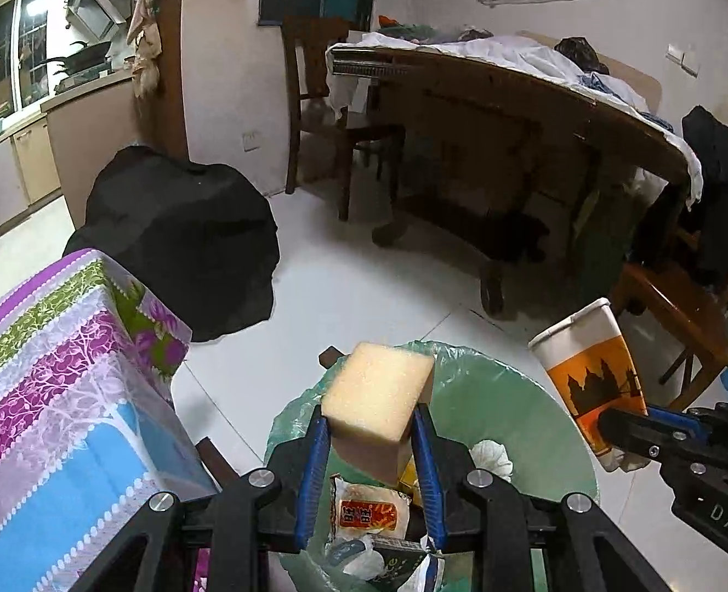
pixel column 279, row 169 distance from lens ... 1.605 metres
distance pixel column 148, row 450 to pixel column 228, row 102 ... 1.455 metres
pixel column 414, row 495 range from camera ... 0.257 metres
